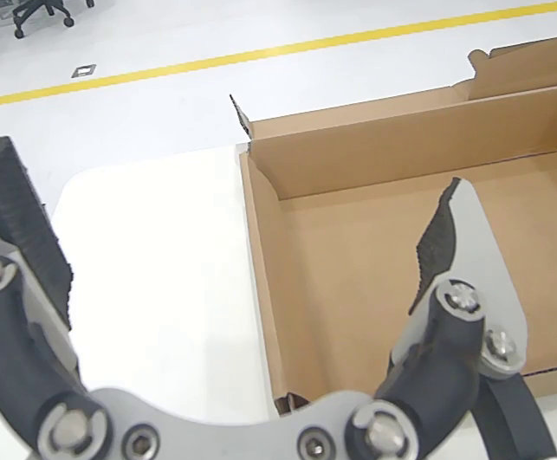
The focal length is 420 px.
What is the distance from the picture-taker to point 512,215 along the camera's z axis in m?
0.377

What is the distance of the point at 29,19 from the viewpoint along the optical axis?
2637mm

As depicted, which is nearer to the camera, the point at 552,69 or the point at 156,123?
the point at 552,69

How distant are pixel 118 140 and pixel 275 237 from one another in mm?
1509

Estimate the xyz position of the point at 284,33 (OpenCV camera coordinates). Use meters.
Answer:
(0.042, -1.024, 2.060)

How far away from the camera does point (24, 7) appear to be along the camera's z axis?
2.523m

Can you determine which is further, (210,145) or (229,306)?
(210,145)

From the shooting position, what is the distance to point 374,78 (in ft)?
5.675

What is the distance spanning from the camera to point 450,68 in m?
1.731

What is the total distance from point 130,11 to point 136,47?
58.4 centimetres

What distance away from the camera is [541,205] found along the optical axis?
0.379 meters

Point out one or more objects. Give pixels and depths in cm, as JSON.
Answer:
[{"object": "cardboard box", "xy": [556, 259], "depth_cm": 34.5}]

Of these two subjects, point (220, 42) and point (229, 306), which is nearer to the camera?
point (229, 306)

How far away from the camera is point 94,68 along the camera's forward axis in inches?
80.44

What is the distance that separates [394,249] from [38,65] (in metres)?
2.514

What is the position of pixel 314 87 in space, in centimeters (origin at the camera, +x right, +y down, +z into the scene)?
(16.1, -60.7, 173.2)

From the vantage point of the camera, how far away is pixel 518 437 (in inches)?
3.17

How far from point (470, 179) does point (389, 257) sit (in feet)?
0.407
